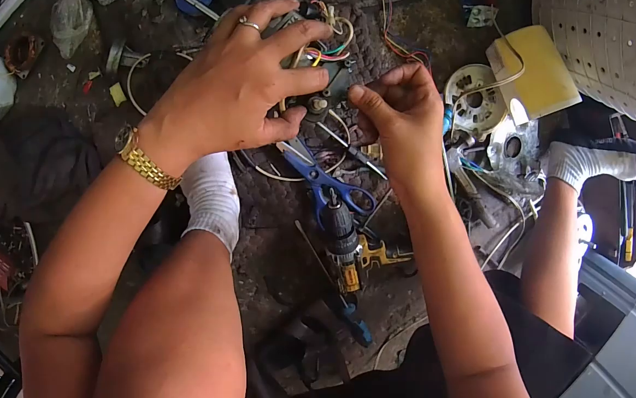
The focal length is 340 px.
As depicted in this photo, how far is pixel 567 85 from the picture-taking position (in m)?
0.38

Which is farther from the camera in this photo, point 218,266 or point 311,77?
point 218,266

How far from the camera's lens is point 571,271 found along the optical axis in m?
0.41

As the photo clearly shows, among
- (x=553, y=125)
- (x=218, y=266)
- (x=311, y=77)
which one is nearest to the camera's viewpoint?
(x=311, y=77)

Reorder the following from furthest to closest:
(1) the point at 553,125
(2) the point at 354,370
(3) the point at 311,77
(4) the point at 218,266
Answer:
(2) the point at 354,370 > (1) the point at 553,125 > (4) the point at 218,266 > (3) the point at 311,77

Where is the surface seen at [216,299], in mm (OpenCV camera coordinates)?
(-88, 86, 273)

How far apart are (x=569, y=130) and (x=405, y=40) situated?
1.408ft

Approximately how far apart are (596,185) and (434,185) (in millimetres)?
646

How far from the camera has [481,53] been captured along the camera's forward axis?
0.49 meters

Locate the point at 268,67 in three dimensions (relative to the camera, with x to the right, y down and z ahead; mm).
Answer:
(-36, -95, 230)

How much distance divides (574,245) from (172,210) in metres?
0.65

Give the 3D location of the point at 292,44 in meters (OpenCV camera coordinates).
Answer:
(-0.019, -0.113, 0.229)

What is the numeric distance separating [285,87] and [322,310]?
462 mm

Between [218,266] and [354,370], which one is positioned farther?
[354,370]

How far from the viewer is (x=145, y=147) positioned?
0.22 metres

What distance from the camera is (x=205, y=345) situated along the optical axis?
7.97 inches

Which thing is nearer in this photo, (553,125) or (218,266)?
(218,266)

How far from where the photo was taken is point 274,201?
538 mm

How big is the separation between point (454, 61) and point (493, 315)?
1.342ft

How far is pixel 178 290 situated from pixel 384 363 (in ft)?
2.06

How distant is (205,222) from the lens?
40.2 cm

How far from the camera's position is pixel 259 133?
0.853 ft

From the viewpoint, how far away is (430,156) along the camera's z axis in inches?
10.77
